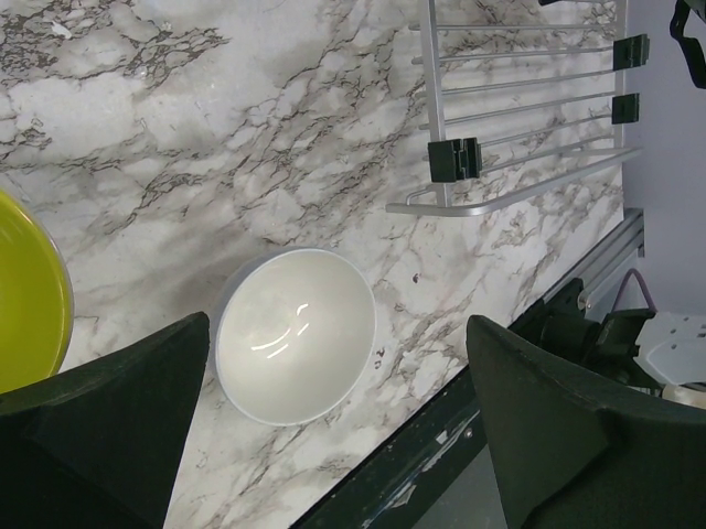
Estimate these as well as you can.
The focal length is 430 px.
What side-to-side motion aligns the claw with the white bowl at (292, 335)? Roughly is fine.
left by 4 centimetres

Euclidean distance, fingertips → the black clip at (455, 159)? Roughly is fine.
21 centimetres

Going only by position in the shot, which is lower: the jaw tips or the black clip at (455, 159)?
the jaw tips

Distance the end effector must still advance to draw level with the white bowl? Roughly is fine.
10 centimetres

